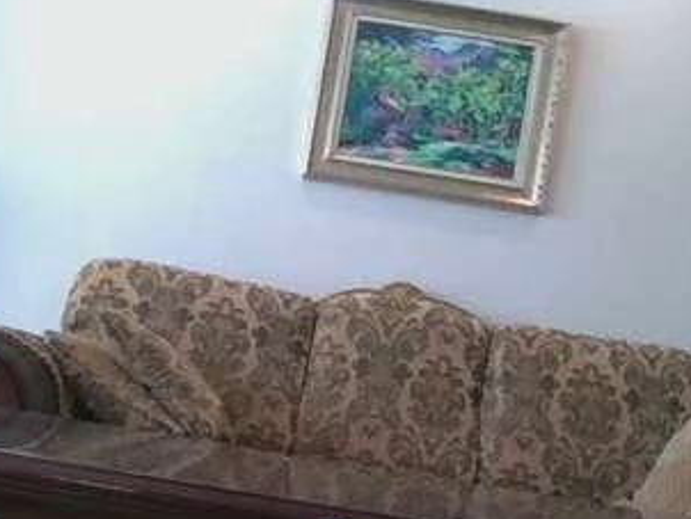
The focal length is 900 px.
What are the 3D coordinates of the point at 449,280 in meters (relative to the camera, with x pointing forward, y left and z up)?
(3.004, -0.339, -0.073)

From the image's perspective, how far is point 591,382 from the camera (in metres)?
2.628

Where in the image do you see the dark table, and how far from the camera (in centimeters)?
(26, 483), 82.5 centimeters

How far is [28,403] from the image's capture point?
197.9cm

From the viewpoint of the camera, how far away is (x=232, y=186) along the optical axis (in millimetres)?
3023

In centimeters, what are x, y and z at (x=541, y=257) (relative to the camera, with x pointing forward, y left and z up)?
(302.5, -64.0, 0.2)

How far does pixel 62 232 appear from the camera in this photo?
2.974m

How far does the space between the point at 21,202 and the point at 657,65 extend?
217.0 centimetres

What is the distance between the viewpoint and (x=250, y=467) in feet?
3.652

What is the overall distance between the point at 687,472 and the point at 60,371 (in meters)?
1.599

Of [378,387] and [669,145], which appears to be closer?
[378,387]

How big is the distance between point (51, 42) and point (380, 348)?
5.058ft

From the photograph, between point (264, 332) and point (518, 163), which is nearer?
point (264, 332)

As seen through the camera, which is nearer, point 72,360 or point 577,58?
point 72,360

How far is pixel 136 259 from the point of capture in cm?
296.4

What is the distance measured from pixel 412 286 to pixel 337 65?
79.3 cm

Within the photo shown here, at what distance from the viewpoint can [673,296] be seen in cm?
301.3

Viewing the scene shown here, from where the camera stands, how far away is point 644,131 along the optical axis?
3104 mm
